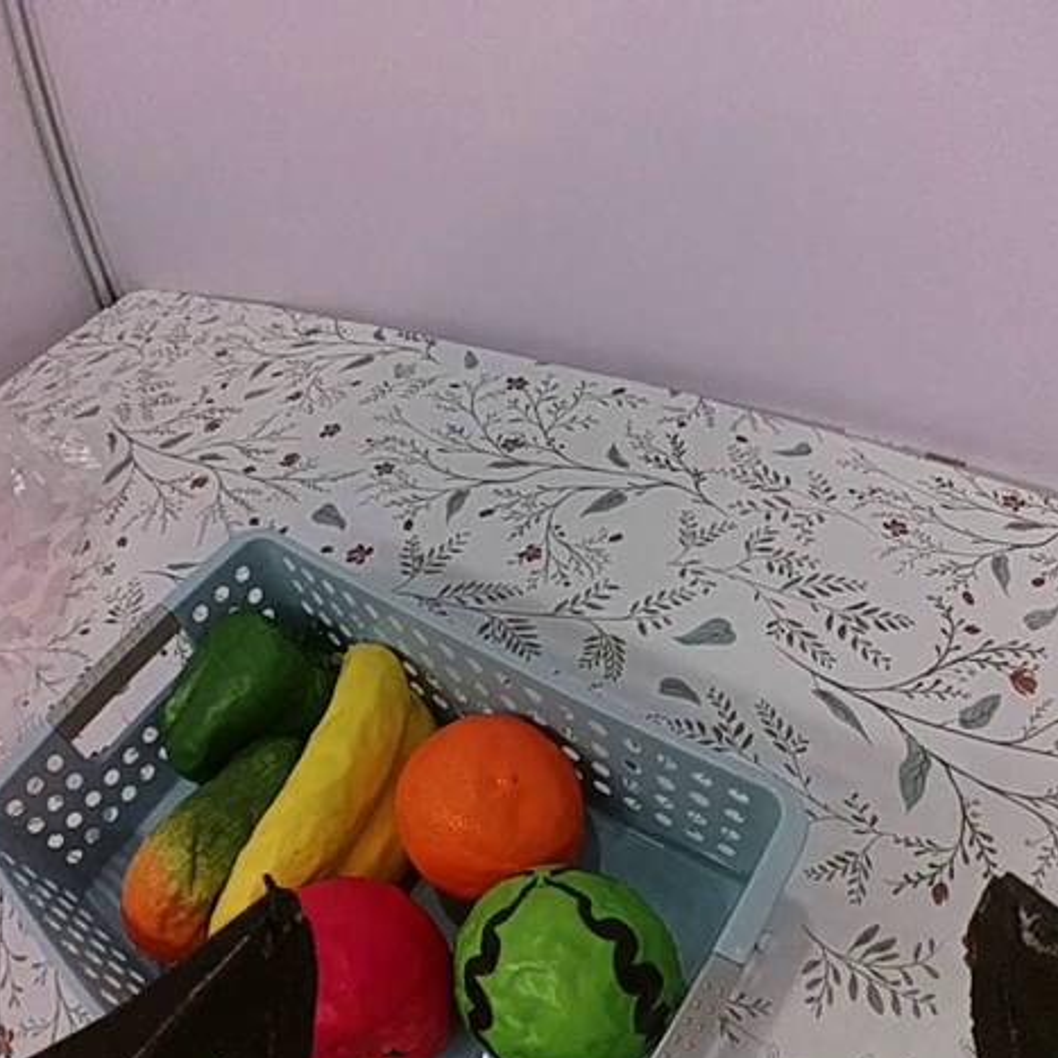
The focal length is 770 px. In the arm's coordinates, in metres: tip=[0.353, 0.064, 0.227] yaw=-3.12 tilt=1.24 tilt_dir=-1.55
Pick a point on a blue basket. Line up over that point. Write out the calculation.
Blue basket: pixel (689, 825)
Spot straight below the gripper: (649, 1055)
Gap right in the picture ≈ 0.019 m
Gap up in the picture ≈ 0.101 m
Picture right, in the arm's axes = (cos(yaw), sin(yaw)) = (cos(-3.12), sin(-3.12)) = (-1.000, -0.022)
Picture up, in the arm's axes = (-sin(yaw), cos(yaw)) = (0.022, -1.000)
Move = gap right × picture right + gap up × picture up = 0.019 × (-1.000, -0.022) + 0.101 × (0.022, -1.000) = (-0.017, -0.101) m
New position = tip + move = (0.353, 0.064) + (-0.017, -0.101) = (0.336, -0.037) m
Distance to move = √((-0.017)² + (-0.101)²) = 0.102 m
Lined up before moving (within 0.02 m)? 0.102 ≥ 0.02, so no
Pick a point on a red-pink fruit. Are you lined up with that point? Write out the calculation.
Red-pink fruit: pixel (384, 1007)
Spot straight below the gripper: (649, 1055)
Gap right in the picture ≈ -0.085 m
Gap up in the picture ≈ 0.015 m
Picture right, in the arm's axes = (cos(yaw), sin(yaw)) = (cos(-3.12), sin(-3.12)) = (-1.000, -0.022)
Picture up, in the arm's axes = (-sin(yaw), cos(yaw)) = (0.022, -1.000)
Move = gap right × picture right + gap up × picture up = -0.085 × (-1.000, -0.022) + 0.015 × (0.022, -1.000) = (0.085, -0.013) m
New position = tip + move = (0.353, 0.064) + (0.085, -0.013) = (0.438, 0.051) m
Distance to move = √(0.085² + (-0.013)²) = 0.086 m
Lined up (within 0.02 m)? 0.086 ≥ 0.02, so no
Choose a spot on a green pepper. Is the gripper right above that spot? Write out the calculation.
Green pepper: pixel (248, 689)
Spot straight below the gripper: (649, 1055)
Gap right in the picture ≈ -0.169 m
Gap up in the picture ≈ 0.143 m
Picture right, in the arm's axes = (cos(yaw), sin(yaw)) = (cos(-3.12), sin(-3.12)) = (-1.000, -0.022)
Picture up, in the arm's axes = (-sin(yaw), cos(yaw)) = (0.022, -1.000)
Move = gap right × picture right + gap up × picture up = -0.169 × (-1.000, -0.022) + 0.143 × (0.022, -1.000) = (0.172, -0.139) m
New position = tip + move = (0.353, 0.064) + (0.172, -0.139) = (0.525, -0.075) m
Distance to move = √(0.172² + (-0.139)²) = 0.221 m
Lined up (within 0.02 m)? 0.221 ≥ 0.02, so no
